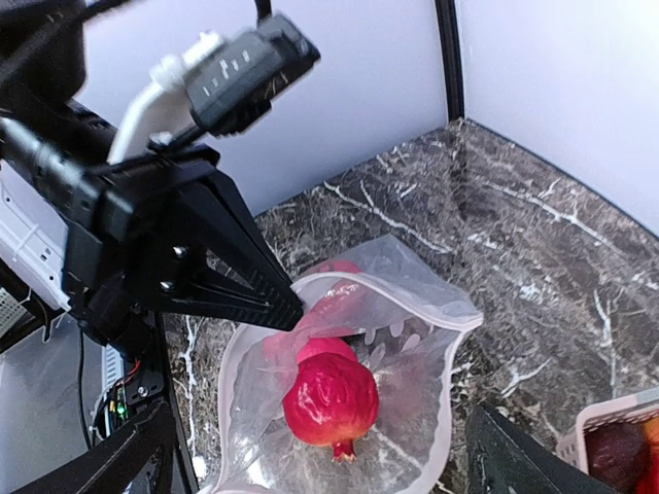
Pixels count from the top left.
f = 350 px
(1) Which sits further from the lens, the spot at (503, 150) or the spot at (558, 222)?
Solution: spot at (503, 150)
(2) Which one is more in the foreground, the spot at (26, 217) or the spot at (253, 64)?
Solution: spot at (253, 64)
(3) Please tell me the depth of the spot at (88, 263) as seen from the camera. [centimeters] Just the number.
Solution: 12.3
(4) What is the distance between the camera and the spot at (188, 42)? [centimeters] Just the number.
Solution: 44.8
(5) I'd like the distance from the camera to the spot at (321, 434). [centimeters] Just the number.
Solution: 22.0
